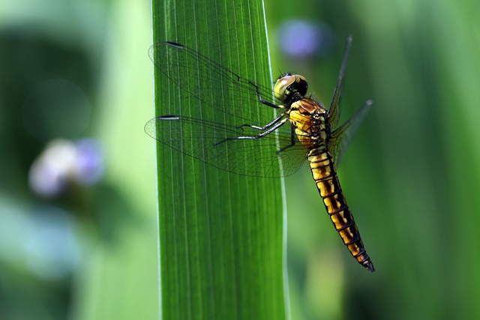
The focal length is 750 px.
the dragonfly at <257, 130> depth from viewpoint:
125 mm.
